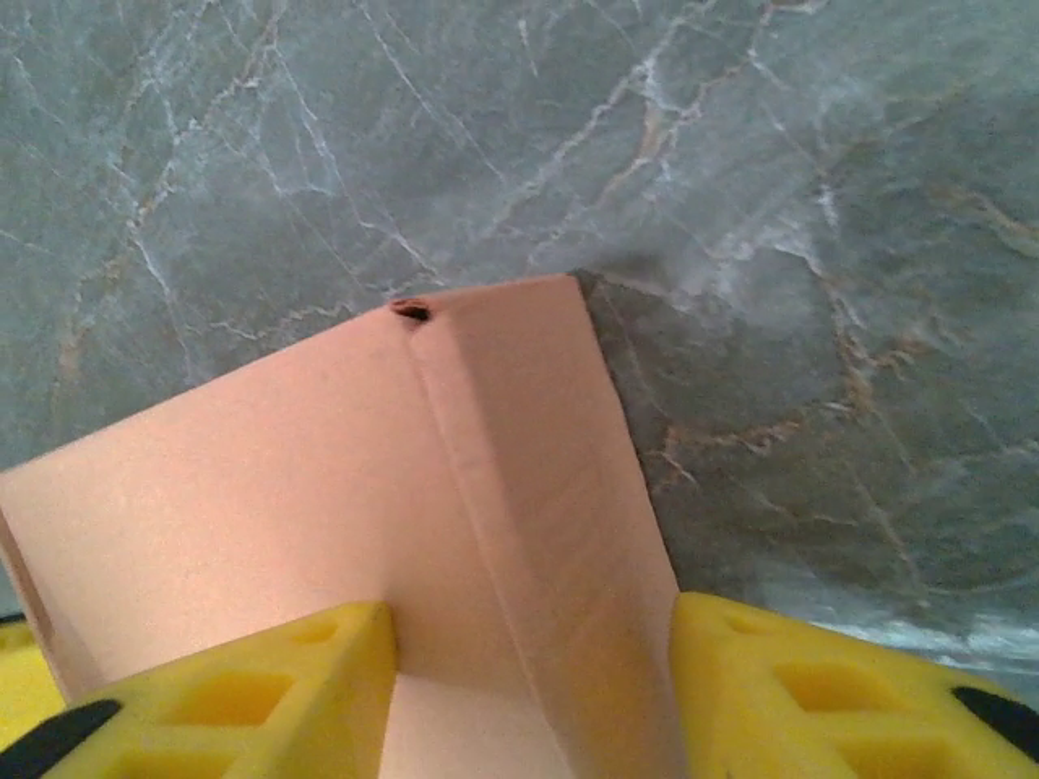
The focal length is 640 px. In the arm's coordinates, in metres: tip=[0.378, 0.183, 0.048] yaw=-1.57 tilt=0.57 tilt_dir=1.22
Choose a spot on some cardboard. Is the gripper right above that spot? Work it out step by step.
Cardboard: pixel (431, 461)
Going straight down, the gripper lands at: (528, 622)
Offset right in the image ≈ -0.007 m
Offset up in the image ≈ 0.028 m
Image right, in the arm's axes = (cos(yaw), sin(yaw)) = (cos(-1.57), sin(-1.57)) = (0.001, -1.000)
Image up, in the arm's axes = (-sin(yaw), cos(yaw)) = (1.000, 0.001)
Move = offset right × image right + offset up × image up = -0.007 × (0.001, -1.000) + 0.028 × (1.000, 0.001) = (0.028, 0.007) m
New position = tip + move = (0.378, 0.183) + (0.028, 0.007) = (0.406, 0.190) m
Distance to move = √(0.028² + 0.007²) = 0.029 m
Lined up (within 0.02 m)? 0.029 ≥ 0.02, so no
